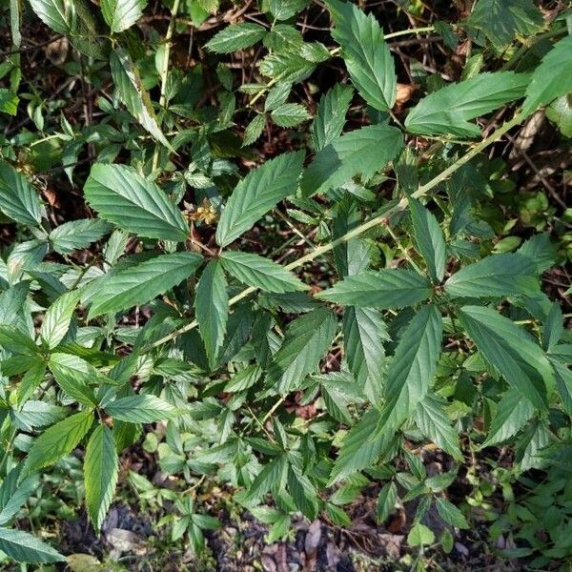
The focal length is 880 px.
open gripper how much for the green leaflet located at x=464, y=104, in millimetres?
30
If you measured the green leaflet located at x=464, y=104 with a tape, what would you get along its longest side, in millimetres?
70
